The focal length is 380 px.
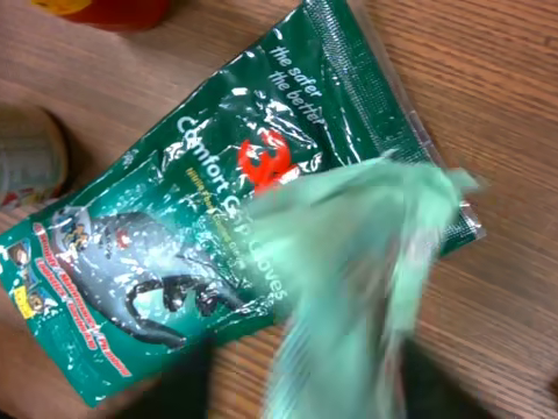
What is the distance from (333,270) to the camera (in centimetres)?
16.3

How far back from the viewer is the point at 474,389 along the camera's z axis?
200 millimetres

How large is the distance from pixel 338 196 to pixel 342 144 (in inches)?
1.24

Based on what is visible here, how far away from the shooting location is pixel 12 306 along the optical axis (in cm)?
30.3

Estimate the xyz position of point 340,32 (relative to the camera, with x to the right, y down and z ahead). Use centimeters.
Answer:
(2.9, -8.2, 17.2)

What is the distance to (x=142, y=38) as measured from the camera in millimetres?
223

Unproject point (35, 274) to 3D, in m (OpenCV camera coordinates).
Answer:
(-0.160, 0.043, 0.259)

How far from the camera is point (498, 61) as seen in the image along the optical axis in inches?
6.58

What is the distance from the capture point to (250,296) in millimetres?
205

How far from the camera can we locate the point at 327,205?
16.7 centimetres

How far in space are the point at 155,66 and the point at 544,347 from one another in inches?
10.35

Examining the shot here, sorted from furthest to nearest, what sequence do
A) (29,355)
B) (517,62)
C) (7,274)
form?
(29,355) > (7,274) > (517,62)

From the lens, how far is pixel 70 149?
0.255 m

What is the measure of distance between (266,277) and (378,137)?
3.49 inches

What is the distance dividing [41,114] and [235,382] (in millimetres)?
210

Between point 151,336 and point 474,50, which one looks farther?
point 151,336

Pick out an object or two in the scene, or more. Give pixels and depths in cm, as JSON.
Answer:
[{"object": "pack", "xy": [148, 233], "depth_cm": 22.1}]

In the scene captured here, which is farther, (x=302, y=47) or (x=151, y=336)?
(x=151, y=336)
